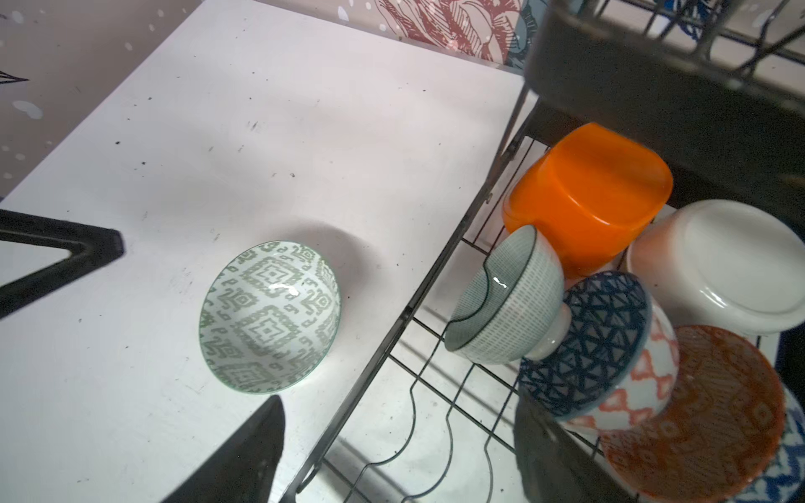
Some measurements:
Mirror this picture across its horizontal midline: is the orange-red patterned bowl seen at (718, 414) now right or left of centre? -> right
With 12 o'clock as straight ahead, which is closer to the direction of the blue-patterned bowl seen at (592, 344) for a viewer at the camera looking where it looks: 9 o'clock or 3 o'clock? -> 3 o'clock
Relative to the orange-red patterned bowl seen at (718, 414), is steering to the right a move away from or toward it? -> toward
